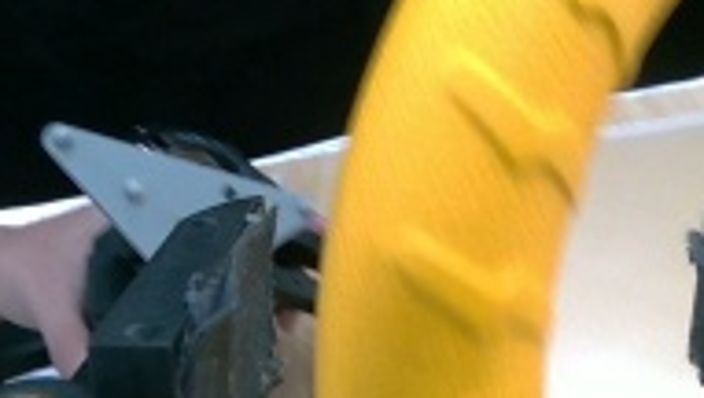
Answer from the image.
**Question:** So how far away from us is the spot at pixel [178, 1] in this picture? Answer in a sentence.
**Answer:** The depth of the spot at pixel [178, 1] is 47.8 inches.

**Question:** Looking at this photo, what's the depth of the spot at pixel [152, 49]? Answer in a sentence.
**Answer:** From where the picture was taken, the spot at pixel [152, 49] is about 49.5 inches away.

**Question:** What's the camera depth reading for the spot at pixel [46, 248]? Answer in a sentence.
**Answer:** The z-distance from the camera to the spot at pixel [46, 248] is 13.3 inches.

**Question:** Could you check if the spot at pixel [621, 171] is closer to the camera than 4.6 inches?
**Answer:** nope

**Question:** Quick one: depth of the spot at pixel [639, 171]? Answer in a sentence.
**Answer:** The z-distance from the camera to the spot at pixel [639, 171] is 10.8 inches.

